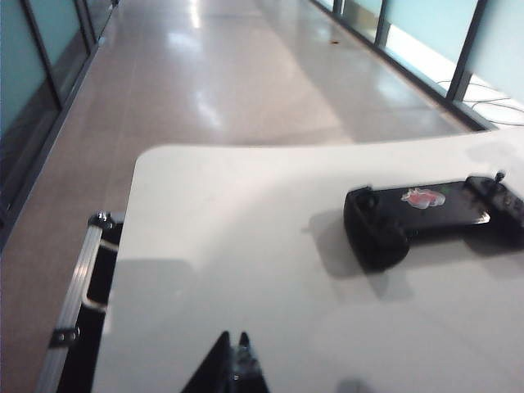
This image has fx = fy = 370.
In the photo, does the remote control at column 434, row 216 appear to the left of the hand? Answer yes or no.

No.

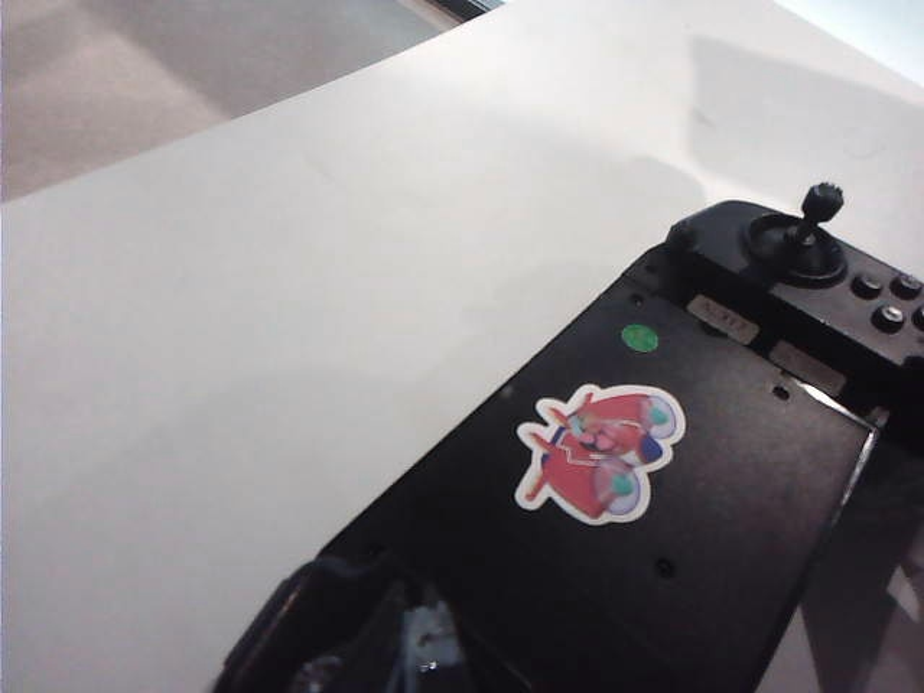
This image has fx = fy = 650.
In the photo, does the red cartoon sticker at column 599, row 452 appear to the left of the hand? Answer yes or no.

No.

